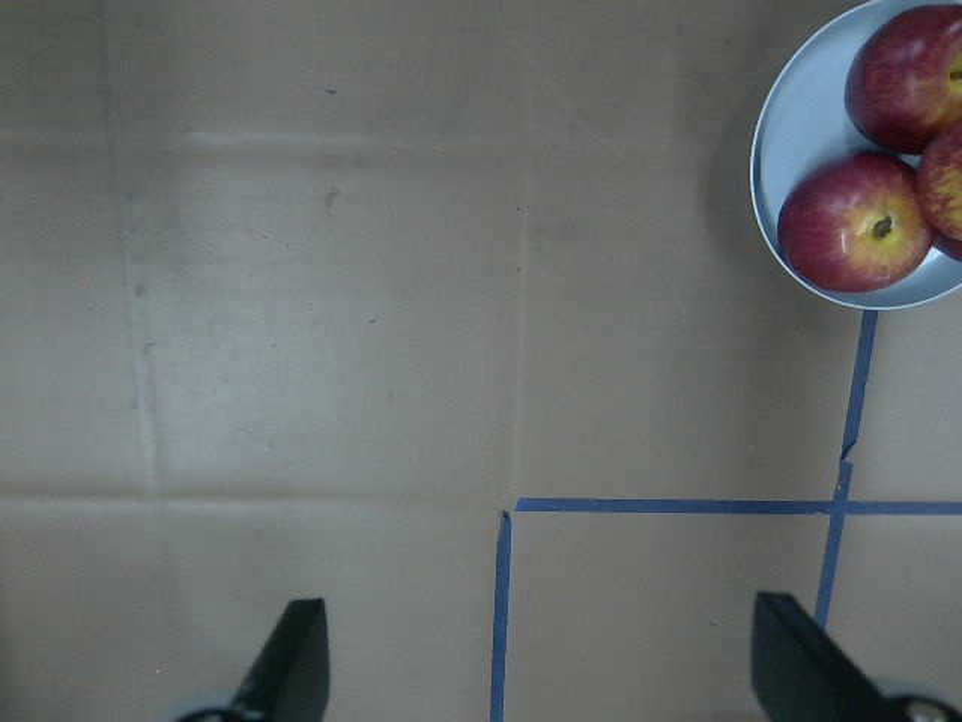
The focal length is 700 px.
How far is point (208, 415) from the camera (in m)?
0.47
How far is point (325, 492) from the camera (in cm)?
48.4
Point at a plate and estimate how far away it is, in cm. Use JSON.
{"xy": [803, 131], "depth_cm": 42.2}
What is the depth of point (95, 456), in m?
0.47
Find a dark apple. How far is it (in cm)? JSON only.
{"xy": [857, 232], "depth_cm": 37.7}
